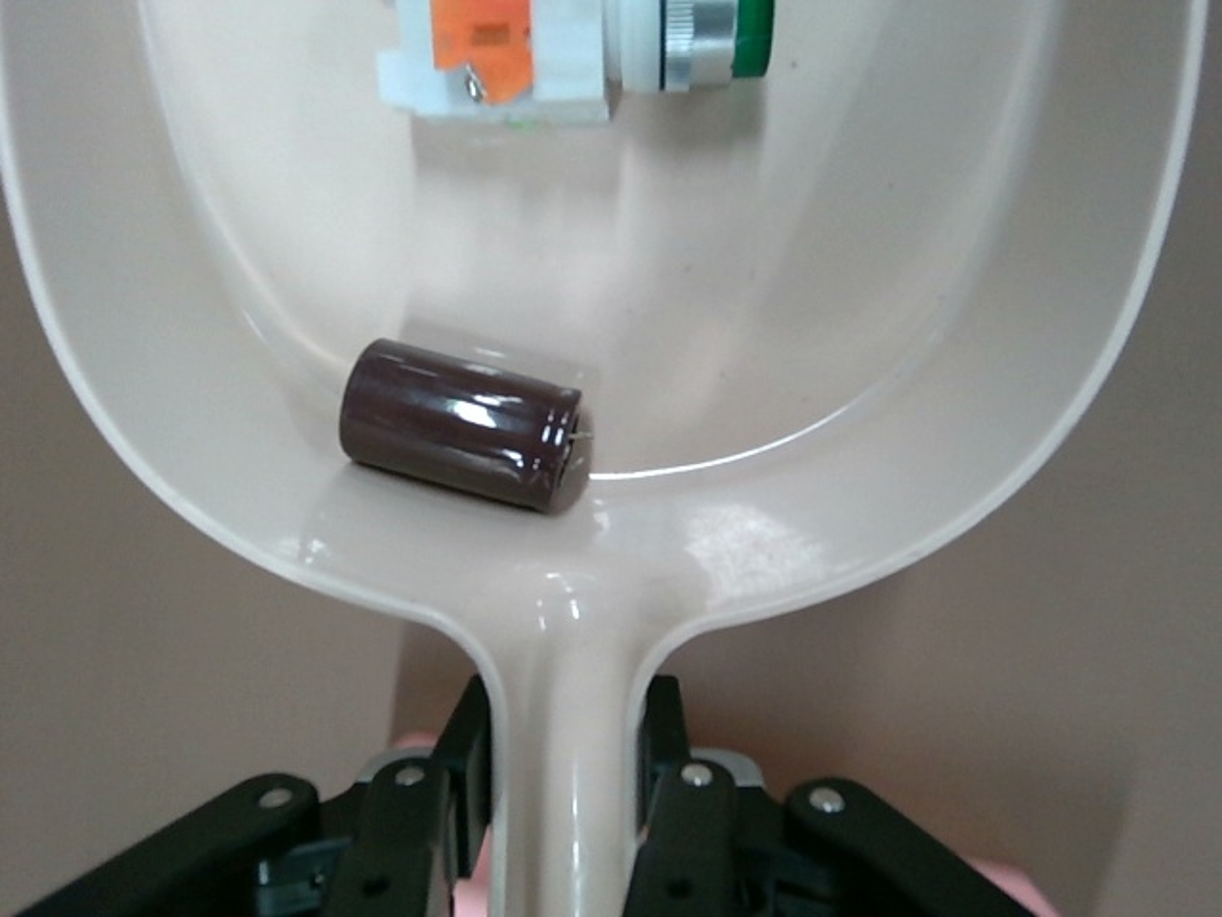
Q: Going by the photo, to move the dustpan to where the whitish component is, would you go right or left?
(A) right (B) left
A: (B)
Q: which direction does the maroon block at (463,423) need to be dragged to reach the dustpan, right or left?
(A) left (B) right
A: (B)
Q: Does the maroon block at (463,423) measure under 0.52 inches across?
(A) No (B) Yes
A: (A)
